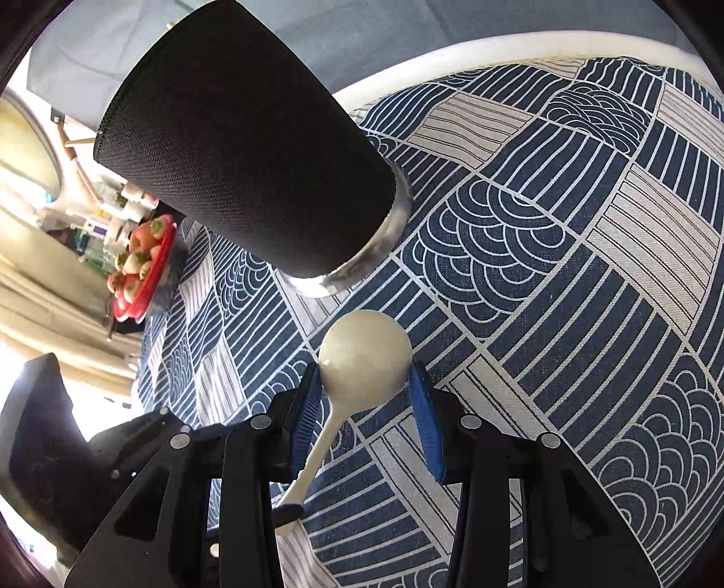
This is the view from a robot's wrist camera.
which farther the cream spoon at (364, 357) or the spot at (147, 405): spot at (147, 405)
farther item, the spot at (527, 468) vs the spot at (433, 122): spot at (433, 122)
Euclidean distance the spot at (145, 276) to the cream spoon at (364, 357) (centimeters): 34.3
